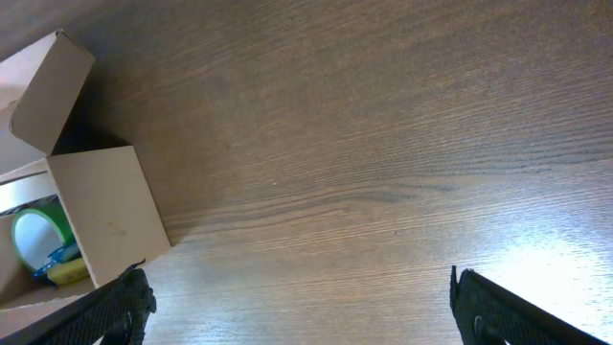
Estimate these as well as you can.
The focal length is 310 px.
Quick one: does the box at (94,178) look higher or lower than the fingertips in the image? higher
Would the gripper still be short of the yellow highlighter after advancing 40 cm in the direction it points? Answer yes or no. no
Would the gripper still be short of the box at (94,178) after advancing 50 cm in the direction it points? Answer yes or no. no
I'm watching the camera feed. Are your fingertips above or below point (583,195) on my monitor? below
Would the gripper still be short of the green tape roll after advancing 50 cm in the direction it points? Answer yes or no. no
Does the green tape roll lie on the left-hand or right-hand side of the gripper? left
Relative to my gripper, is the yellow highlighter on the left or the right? left
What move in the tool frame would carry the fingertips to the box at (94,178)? left 21.3 cm, down 6.5 cm, forward 20.7 cm
